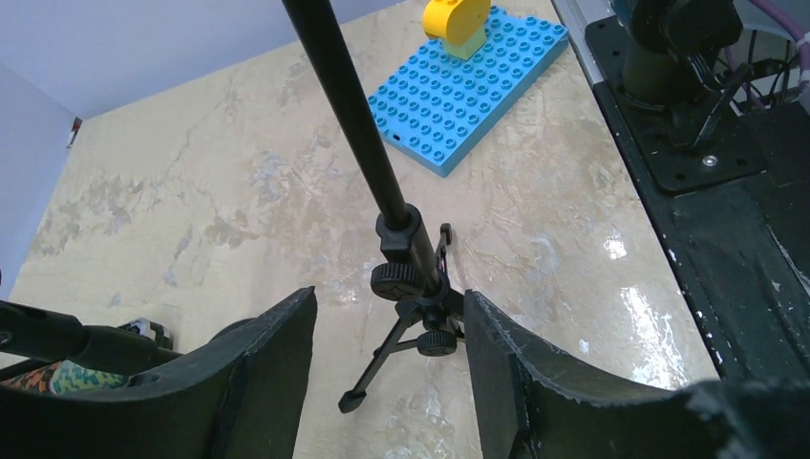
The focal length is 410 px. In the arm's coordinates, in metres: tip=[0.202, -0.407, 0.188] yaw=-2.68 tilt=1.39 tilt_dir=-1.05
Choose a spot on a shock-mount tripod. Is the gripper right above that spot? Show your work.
Shock-mount tripod: at (409, 279)
Spot straight below the gripper: (481, 385)
Offset right in the picture ≈ 0.003 m
Offset up in the picture ≈ 0.013 m
Picture right, in the arm's axes = (cos(yaw), sin(yaw)) = (cos(-2.68), sin(-2.68)) = (-0.895, -0.445)
Picture up, in the arm's axes = (-sin(yaw), cos(yaw)) = (0.445, -0.895)
Move = offset right * picture right + offset up * picture up = 0.003 * (-0.895, -0.445) + 0.013 * (0.445, -0.895) = (0.003, -0.013) m
Goal = tip + move = (0.202, -0.407) + (0.003, -0.013) = (0.205, -0.420) m
Length of the move = sqrt(0.003^2 + (-0.013)^2) = 0.013 m
Lined up (within 0.02 m)? 0.013 < 0.02, so yes
